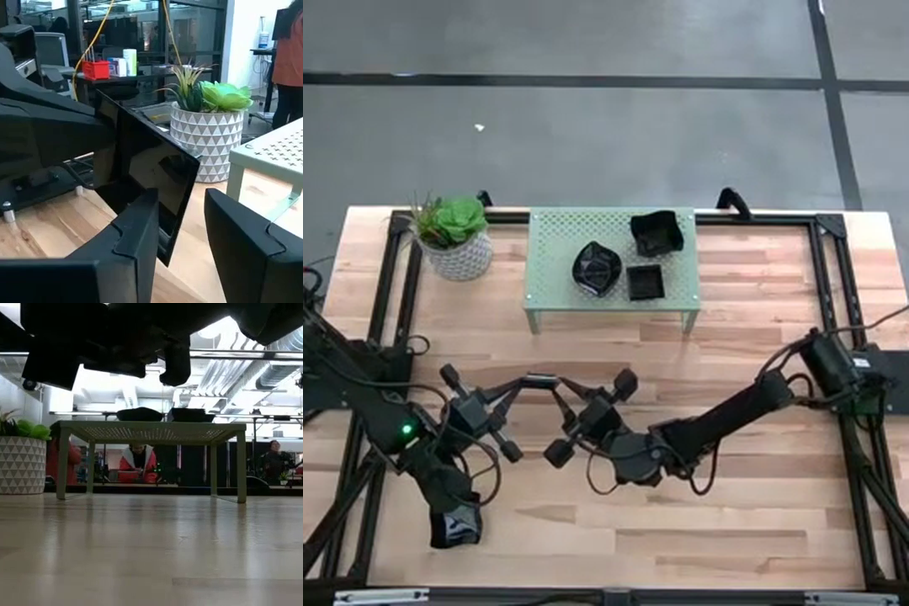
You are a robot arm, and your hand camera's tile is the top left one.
Input: how far should the hand go to the side and up or down to be in front of the flat square black mini plate at (x=147, y=172)
Output: left 0.6 inches, then up 0.3 inches
Input: how far left-right is the white patterned pot at (x=209, y=126) relative to the hand
Output: right 2.8 inches
Input: how far ahead along the gripper direction is the flat square black mini plate at (x=147, y=172)
Output: 0.4 inches
